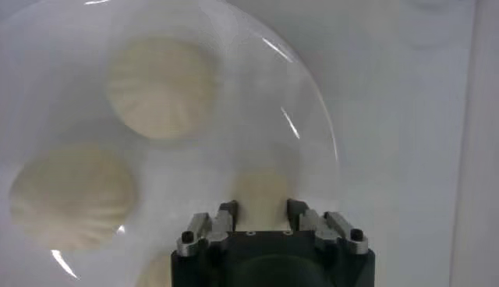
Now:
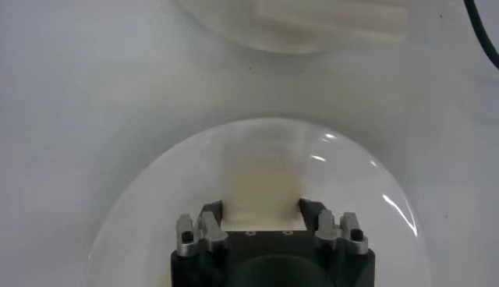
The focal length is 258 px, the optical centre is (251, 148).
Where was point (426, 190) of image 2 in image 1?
[349, 104]
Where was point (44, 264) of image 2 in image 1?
out of view
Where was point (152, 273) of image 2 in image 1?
[25, 154]
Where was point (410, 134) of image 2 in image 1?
[338, 44]
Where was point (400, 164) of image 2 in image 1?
[324, 73]
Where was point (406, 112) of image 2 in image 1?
[335, 20]
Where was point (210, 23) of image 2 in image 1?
out of view
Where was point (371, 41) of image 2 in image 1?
out of view
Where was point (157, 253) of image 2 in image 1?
[32, 131]
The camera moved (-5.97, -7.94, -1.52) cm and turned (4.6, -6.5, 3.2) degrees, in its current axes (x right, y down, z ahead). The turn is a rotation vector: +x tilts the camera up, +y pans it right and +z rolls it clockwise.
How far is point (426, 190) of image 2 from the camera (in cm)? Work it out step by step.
Same point in image 1: (349, 104)
Lens distortion: small
Without the rotation = (349, 104) rotated by (-4.6, 6.5, -3.2) degrees = (381, 117)
Parallax in y = 117 − 190 = -73 px
Pixels from centre = 117 − 148 = -31 px
Depth = (focal length × move down − pixels from centre × move ahead) ÷ parallax = (258 × (-7.94) − (-31) × (-1.52)) ÷ (-73) = (-2048.52 − 47.12) ÷ (-73) = -2095.64 ÷ (-73) = 28.7 cm
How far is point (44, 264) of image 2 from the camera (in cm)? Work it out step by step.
Same point in image 1: out of view, so can't triangulate
Estimated depth ≈ 21.9 cm
